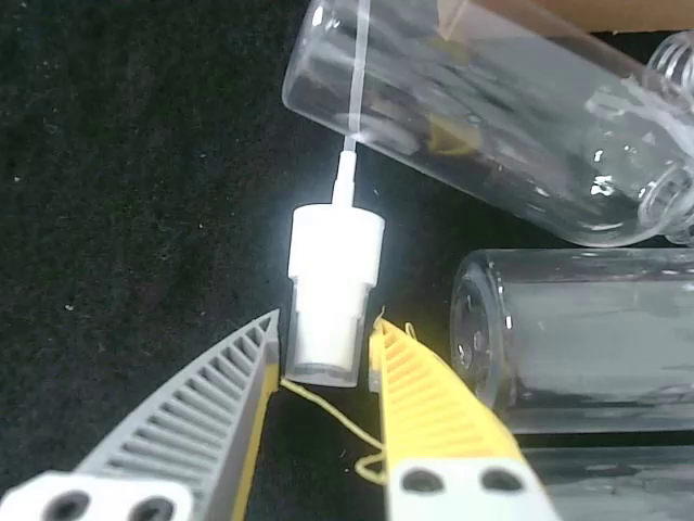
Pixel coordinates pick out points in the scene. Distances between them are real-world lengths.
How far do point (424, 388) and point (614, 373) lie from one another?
0.164 feet

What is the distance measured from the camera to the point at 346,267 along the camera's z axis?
123 millimetres

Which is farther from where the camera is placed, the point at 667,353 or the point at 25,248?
the point at 25,248

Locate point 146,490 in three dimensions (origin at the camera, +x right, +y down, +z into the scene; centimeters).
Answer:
(-2.7, 3.4, 7.1)

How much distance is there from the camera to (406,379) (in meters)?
0.107

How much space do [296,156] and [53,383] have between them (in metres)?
0.100

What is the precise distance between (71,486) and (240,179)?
10.1 cm

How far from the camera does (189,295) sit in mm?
152

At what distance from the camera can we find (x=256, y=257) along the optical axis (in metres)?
0.154

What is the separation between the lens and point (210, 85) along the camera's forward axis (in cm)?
15.7

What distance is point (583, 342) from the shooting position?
0.119 metres

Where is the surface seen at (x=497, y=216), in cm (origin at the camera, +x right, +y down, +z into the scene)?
(5.3, -1.2, 16.1)

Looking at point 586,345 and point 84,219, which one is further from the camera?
point 84,219

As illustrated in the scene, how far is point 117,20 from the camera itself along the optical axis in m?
0.157

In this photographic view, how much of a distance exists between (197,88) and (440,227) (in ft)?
0.291

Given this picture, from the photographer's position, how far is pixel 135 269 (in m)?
0.151

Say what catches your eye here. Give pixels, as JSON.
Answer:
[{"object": "tilted bottle", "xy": [488, 121]}]

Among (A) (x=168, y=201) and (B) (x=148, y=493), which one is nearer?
(B) (x=148, y=493)
